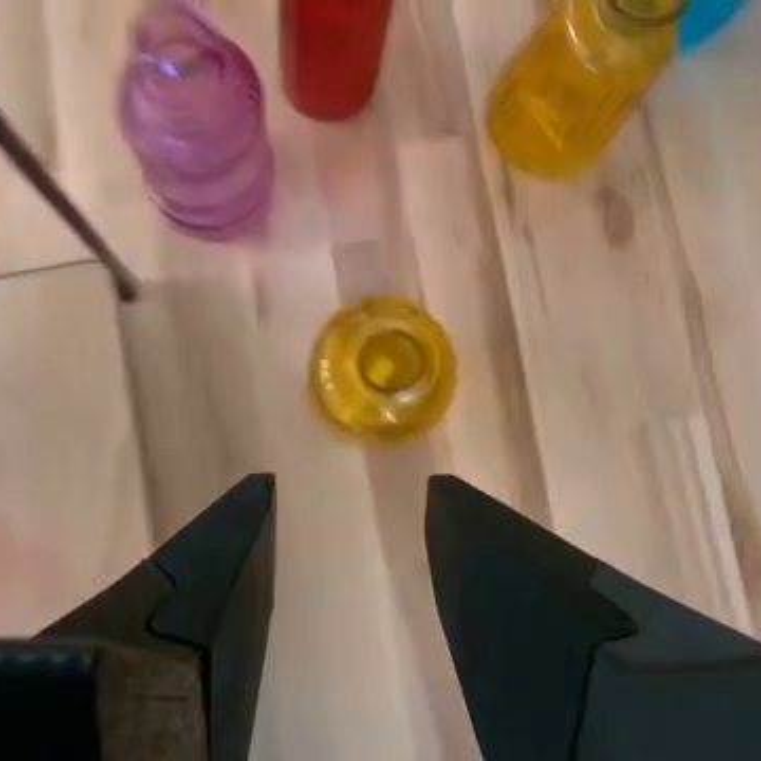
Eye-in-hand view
When handing tools across in bottom-to-top image order, which of the yellow vase at (385,366) or the red vase at (324,51) passes over last?
The red vase.
Which of the yellow vase at (385,366) or the red vase at (324,51) sits with a smaller gap to the image's upper border?
The red vase.
